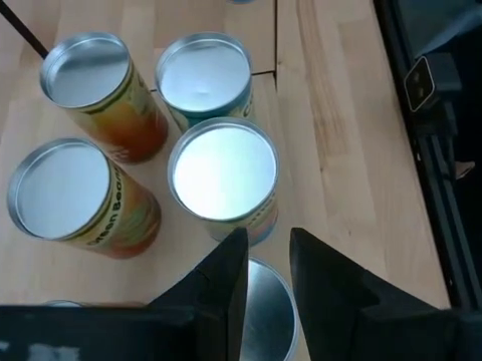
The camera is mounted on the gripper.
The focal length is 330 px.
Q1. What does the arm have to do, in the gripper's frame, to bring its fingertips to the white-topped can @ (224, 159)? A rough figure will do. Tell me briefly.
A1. Travel 18 millimetres to the left, 0 millimetres up and 99 millimetres forward.

